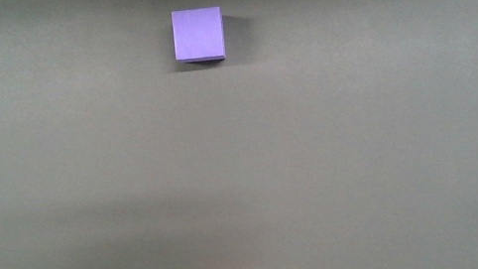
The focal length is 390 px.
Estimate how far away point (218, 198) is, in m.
0.578
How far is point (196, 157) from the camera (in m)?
0.569
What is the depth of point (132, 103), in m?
0.562
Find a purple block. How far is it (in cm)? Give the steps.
Location: (198, 35)
Edges: (196, 9), (201, 61)
Size in the image = sqrt((201 - 196)^2 + (61 - 9)^2) = 52 px
Physical size: about 6.5 cm
Distance = focal length * physical size / size in the image = 390 * 6.5 / 52 = 48.8 cm
